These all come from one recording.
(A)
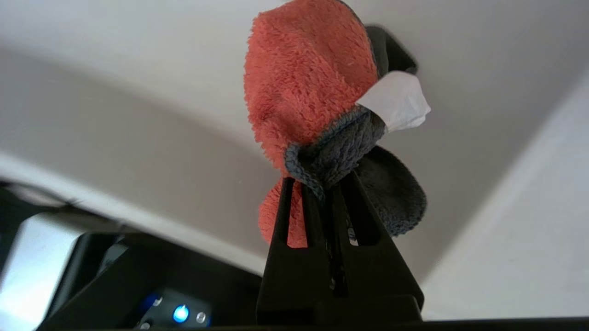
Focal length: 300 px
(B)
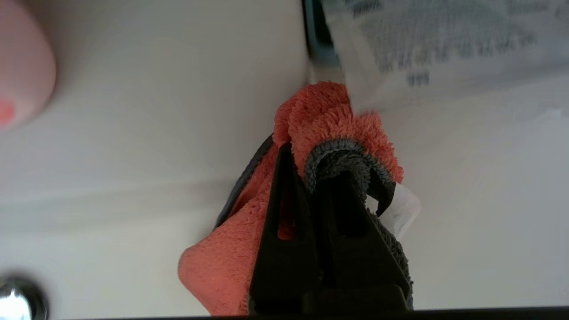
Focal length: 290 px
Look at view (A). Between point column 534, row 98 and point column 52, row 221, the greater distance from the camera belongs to point column 52, row 221.
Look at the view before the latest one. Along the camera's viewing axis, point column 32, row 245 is thirty centimetres out.
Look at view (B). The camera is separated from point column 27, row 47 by ten centimetres.
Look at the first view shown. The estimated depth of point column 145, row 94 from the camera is thirty-one centimetres.
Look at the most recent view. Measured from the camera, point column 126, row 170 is thirteen centimetres away.
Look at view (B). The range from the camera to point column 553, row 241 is seventeen centimetres.
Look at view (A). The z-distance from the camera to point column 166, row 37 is twenty-eight centimetres.
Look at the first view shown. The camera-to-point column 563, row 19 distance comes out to seventeen centimetres.
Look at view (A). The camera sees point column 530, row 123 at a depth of seventeen centimetres.
